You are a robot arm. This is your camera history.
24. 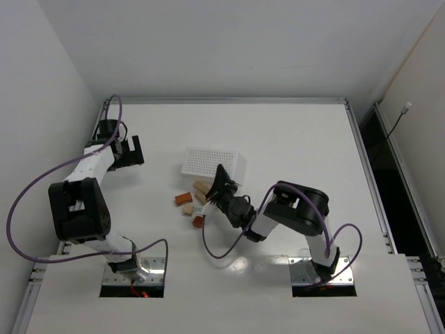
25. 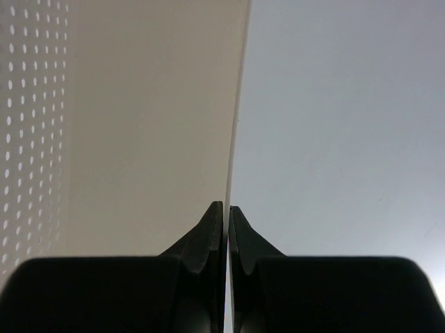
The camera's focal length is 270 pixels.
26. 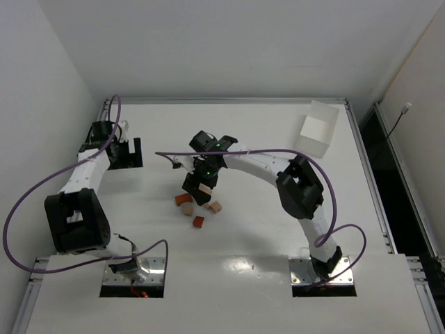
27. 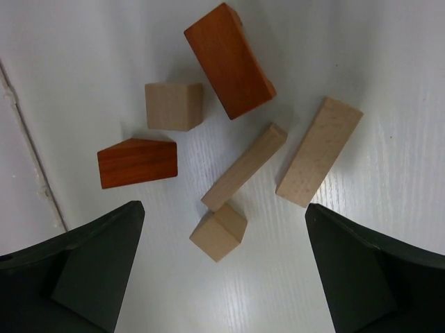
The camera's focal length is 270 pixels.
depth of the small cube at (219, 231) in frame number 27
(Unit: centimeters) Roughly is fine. 20
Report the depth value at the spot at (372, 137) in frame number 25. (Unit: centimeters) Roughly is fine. 57
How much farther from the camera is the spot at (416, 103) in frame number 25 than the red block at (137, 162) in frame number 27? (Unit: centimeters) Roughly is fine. 34
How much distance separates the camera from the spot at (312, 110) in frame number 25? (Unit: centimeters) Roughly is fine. 56
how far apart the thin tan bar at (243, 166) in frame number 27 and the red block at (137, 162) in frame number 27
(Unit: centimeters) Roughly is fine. 8
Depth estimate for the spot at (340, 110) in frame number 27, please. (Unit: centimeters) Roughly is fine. 17
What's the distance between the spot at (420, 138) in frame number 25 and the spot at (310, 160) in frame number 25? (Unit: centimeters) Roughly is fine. 23
